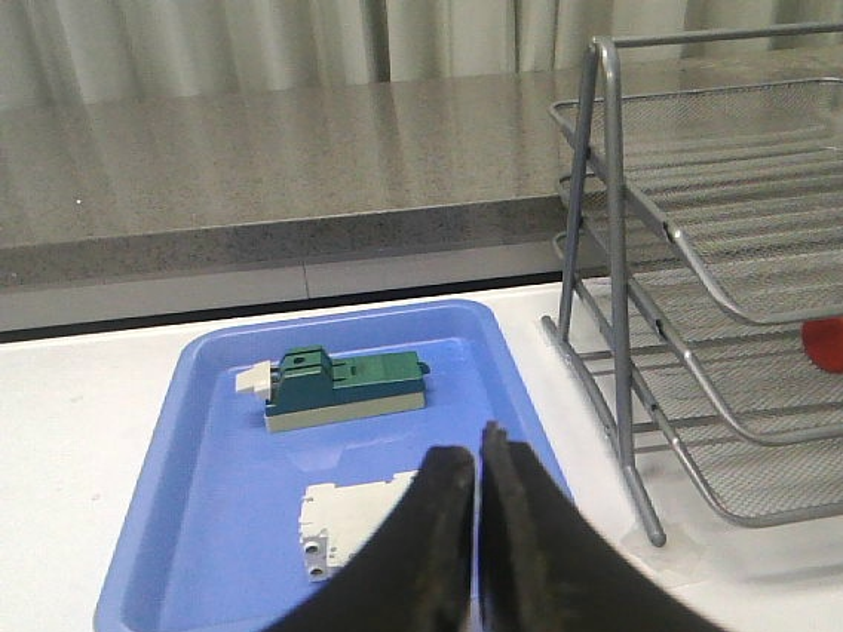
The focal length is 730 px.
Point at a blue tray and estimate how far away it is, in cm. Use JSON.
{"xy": [205, 570], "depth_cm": 43.3}
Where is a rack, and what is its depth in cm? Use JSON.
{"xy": [760, 208], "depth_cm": 53.0}
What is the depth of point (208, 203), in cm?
72.1
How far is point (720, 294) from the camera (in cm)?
34.9
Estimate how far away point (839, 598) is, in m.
0.398
